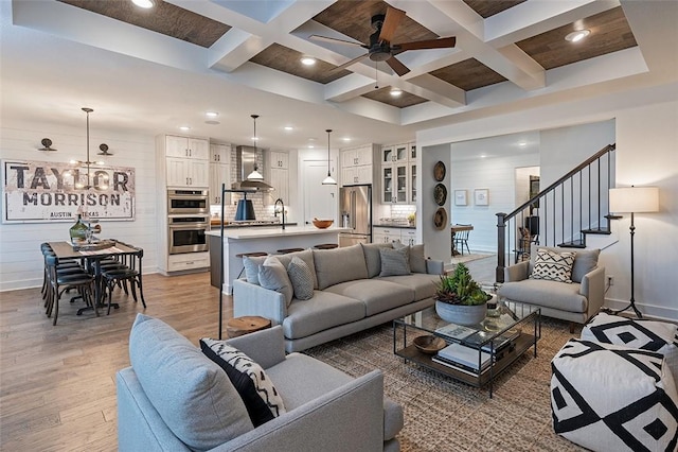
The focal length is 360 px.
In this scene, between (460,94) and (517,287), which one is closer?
(517,287)

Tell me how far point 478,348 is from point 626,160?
3761 millimetres

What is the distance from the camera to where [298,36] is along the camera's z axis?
3172 mm

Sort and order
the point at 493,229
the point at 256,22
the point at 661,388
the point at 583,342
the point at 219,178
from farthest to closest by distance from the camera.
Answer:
the point at 493,229
the point at 219,178
the point at 256,22
the point at 583,342
the point at 661,388

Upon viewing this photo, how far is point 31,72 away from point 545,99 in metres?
6.02

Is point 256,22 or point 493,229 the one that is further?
point 493,229

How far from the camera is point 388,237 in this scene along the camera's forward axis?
7797mm

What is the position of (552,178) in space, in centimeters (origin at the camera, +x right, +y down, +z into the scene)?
(382, -84, 638)

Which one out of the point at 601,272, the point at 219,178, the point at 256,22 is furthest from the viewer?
the point at 219,178

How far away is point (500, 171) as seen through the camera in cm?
1004

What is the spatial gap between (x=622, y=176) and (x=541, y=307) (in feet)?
7.18

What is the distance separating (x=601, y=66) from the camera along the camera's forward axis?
4.03 metres

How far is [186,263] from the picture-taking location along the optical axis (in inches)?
275

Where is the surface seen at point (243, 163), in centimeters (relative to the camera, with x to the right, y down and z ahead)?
(-217, -140, 806)

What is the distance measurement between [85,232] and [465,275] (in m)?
4.99

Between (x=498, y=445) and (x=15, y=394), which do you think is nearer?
(x=498, y=445)

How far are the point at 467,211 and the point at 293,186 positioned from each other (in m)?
5.48

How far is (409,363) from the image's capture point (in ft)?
9.81

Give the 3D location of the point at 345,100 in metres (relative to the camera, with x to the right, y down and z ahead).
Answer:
(0.10, -1.80, 5.10)

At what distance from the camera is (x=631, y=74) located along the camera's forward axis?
384 cm

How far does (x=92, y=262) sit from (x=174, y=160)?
229 cm

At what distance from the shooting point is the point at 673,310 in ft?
13.9

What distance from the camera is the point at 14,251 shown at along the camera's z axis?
5.78 m
